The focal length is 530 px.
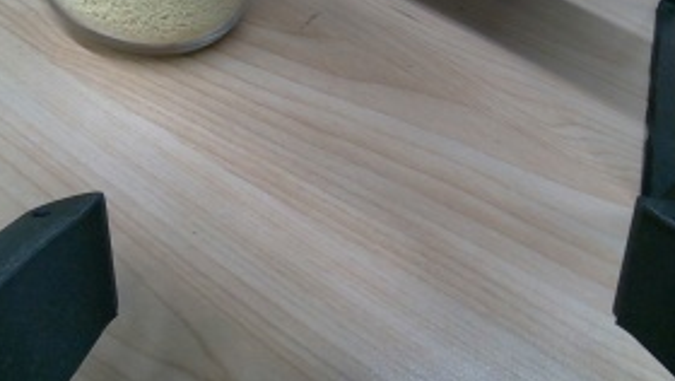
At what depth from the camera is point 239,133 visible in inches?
3.93

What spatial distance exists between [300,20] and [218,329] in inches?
3.26

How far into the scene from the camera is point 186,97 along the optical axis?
102 millimetres

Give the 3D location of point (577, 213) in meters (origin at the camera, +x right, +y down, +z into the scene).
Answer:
(0.050, 0.005, 0.111)

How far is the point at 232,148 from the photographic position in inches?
3.82

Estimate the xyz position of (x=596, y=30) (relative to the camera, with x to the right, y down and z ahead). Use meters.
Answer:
(0.083, -0.052, 0.170)

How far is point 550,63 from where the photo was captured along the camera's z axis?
5.81 inches

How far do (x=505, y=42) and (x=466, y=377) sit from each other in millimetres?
101

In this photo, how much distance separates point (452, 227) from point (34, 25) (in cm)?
9.3

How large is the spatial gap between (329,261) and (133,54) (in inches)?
2.34

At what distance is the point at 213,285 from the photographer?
0.080 meters

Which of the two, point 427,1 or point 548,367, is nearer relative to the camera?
point 548,367

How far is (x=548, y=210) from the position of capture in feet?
0.360

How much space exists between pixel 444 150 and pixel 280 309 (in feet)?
0.172

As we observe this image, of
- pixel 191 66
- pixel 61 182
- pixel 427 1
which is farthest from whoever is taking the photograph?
pixel 427 1

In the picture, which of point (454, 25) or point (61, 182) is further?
point (454, 25)

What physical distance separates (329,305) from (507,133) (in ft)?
0.211

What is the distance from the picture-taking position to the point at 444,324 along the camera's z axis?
87 mm

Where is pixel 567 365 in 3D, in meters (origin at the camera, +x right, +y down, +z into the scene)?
(0.038, 0.029, 0.088)

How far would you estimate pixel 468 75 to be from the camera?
0.437ft

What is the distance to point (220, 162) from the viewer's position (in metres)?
0.094

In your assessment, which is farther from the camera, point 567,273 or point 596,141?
point 596,141

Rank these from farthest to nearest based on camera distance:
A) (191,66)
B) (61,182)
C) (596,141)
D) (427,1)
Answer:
(427,1)
(596,141)
(191,66)
(61,182)
